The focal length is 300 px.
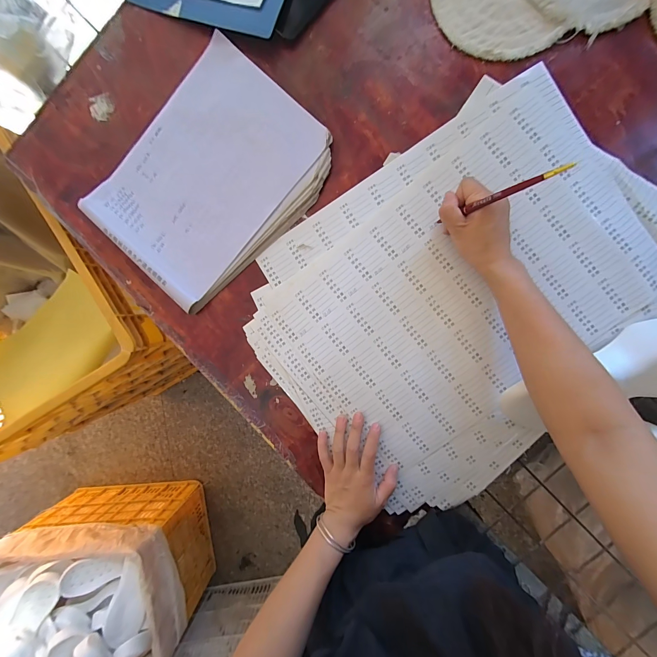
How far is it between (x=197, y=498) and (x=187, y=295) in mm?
1256

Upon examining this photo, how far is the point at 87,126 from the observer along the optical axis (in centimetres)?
43.6

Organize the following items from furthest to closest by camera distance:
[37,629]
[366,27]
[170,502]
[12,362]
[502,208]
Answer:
[170,502] → [37,629] → [12,362] → [366,27] → [502,208]

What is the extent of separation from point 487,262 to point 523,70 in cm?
26.1

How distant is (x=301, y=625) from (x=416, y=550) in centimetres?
15.9

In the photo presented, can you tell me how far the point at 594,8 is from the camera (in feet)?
1.152

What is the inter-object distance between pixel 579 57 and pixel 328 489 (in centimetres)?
65.7

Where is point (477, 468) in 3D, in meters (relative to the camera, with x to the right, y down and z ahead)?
(0.213, 0.200, 0.424)

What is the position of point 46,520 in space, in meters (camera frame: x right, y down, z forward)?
(-1.117, 0.762, 1.176)

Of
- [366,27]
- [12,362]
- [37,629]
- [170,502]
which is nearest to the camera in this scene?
[366,27]

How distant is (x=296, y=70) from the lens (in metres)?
0.401

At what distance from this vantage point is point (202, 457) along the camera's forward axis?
134.7 centimetres

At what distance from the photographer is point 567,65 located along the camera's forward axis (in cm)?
37.0

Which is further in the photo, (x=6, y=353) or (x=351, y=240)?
(x=6, y=353)

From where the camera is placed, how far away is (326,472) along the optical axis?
431 mm

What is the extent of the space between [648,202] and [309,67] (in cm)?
47.0

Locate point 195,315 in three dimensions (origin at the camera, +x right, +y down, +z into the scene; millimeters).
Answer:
(-201, -20, 447)

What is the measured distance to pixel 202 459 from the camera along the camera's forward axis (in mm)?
1348

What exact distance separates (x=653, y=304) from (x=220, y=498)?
1.531 m

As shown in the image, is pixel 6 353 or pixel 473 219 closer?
pixel 473 219

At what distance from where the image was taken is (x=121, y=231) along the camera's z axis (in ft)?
1.369

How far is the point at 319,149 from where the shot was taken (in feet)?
1.296

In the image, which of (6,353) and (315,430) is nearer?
(315,430)
